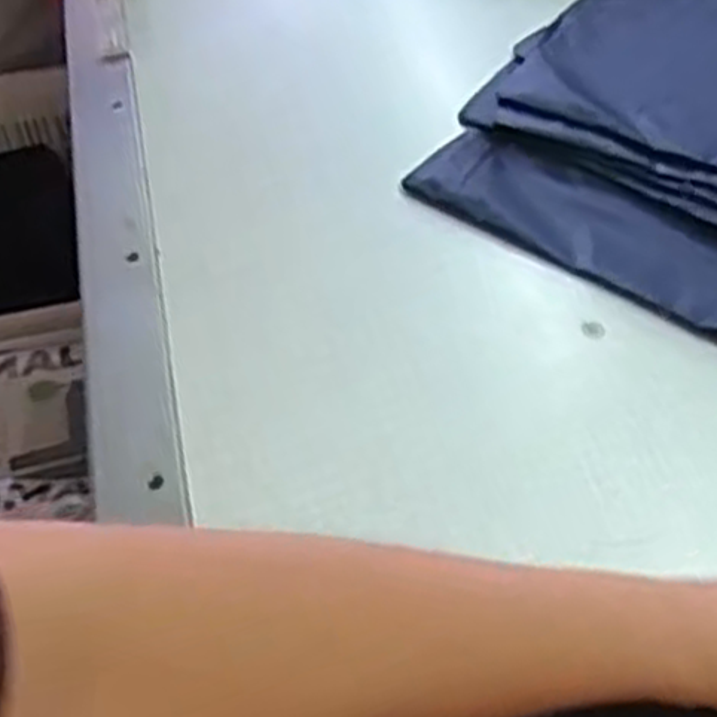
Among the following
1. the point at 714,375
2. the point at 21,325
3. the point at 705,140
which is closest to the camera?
the point at 714,375

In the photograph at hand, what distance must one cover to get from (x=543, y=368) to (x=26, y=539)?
1.287 feet

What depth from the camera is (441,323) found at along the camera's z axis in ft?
2.228

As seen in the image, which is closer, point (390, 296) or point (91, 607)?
point (91, 607)

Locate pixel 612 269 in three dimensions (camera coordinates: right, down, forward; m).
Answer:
(0.158, -0.056, 0.685)

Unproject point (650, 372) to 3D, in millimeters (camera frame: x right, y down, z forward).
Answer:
(169, 8, 636)

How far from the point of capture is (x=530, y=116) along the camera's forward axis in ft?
2.622

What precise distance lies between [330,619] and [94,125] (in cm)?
65.7

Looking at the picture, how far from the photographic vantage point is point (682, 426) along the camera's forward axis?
24.14 inches

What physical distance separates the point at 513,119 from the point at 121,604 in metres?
0.575

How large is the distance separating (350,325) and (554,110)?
253mm

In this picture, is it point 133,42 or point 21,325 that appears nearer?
point 133,42

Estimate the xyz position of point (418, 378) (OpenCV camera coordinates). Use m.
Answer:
(0.036, 0.011, 0.654)

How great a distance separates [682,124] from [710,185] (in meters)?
0.087

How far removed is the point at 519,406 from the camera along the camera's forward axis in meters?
0.635

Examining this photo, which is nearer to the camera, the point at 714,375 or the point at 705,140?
the point at 714,375

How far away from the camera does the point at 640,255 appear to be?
2.269 feet

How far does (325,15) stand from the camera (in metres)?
0.897

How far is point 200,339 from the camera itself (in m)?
0.716

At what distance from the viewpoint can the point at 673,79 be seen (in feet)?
2.716

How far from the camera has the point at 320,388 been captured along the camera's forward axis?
0.664 meters

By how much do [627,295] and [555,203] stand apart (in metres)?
0.101

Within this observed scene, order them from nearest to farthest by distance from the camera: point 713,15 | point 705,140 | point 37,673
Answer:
point 37,673 → point 705,140 → point 713,15
